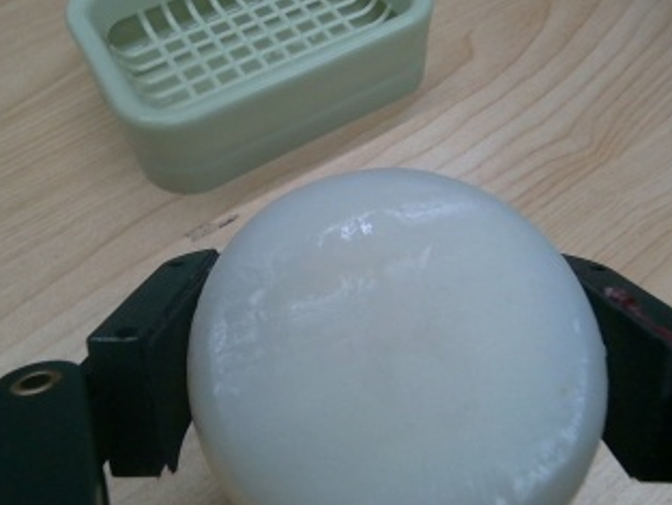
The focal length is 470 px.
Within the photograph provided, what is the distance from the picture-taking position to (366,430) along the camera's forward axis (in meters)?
0.062

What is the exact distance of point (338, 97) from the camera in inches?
6.63

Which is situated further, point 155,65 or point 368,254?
point 155,65

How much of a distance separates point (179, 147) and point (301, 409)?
0.110 metres

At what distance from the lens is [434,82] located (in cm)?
19.5

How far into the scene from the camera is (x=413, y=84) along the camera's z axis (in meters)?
0.189

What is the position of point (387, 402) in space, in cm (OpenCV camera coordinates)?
(0.7, 2.1, 6.4)

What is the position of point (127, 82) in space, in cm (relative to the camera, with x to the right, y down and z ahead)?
(-6.7, -5.5, 15.0)

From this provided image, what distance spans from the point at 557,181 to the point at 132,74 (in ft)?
0.535

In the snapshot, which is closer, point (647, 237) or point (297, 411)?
point (297, 411)

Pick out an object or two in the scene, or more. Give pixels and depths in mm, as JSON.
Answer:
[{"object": "rectangular plastic soap dish", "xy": [254, 78], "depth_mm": 149}]

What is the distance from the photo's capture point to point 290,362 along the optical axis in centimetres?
6.7

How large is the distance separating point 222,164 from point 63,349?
77 mm

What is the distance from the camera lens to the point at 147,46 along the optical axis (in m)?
0.180

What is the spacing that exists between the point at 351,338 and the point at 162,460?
0.034 metres

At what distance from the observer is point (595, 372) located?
0.068 meters

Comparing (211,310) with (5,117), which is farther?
(5,117)

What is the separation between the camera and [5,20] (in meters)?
0.210
